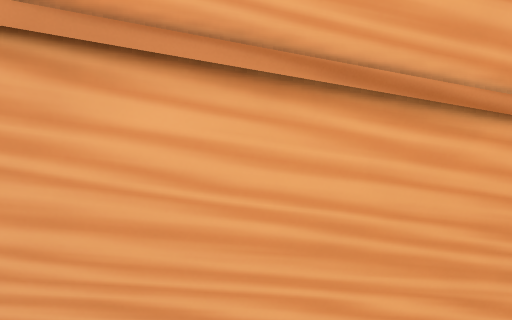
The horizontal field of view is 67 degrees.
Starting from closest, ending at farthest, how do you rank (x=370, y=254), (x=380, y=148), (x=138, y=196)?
(x=138, y=196) → (x=380, y=148) → (x=370, y=254)

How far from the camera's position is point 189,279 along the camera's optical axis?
1.991 feet

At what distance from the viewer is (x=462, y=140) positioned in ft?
2.050

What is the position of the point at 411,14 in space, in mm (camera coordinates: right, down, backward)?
(223, -208, -554)

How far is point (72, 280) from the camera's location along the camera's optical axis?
57.3cm

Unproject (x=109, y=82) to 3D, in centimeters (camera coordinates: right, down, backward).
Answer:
(-19.2, -10.2, -50.8)

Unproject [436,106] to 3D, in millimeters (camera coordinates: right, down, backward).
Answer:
(280, -83, -600)

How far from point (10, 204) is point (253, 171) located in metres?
0.338

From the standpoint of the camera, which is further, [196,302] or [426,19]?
[196,302]

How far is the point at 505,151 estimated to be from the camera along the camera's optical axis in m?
0.645

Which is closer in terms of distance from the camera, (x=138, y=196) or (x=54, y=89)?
(x=54, y=89)

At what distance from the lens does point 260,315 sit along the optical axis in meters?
0.648

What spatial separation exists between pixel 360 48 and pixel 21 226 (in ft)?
1.770

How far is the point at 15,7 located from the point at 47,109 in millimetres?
124

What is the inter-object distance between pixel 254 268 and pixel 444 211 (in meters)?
0.336

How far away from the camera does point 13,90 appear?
0.490 meters

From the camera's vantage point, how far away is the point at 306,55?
21.39 inches

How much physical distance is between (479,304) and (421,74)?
460 mm

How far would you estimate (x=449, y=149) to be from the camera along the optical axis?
62.5 cm

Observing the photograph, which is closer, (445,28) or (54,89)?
(54,89)

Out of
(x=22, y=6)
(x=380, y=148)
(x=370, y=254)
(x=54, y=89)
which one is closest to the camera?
(x=22, y=6)

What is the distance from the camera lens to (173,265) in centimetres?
59.5

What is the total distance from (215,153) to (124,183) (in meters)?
0.135
